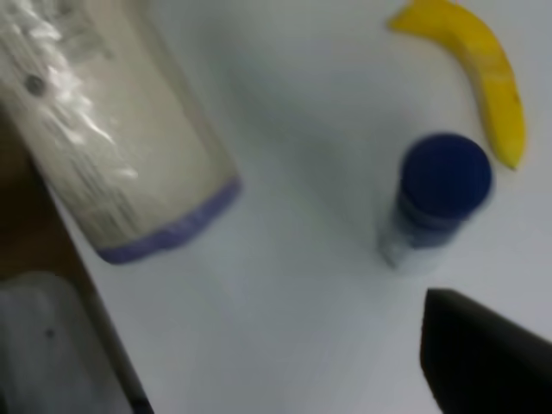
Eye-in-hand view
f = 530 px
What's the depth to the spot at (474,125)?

46.0 cm.

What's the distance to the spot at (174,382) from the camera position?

43.6 cm.

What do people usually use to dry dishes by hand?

A dish towel.

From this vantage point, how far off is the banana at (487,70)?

45.6 cm.

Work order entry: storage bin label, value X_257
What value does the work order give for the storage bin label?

The value given for the storage bin label is X_257.

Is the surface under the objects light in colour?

Yes, it is.

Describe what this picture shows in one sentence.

A blurry view of a pale surface holding a yellow banana, an item with a dark blue round top, and a large off-white item with a purple edge.

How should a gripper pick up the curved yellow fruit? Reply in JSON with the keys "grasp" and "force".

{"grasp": "close the jaws across the middle, from side to side", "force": "gentle"}

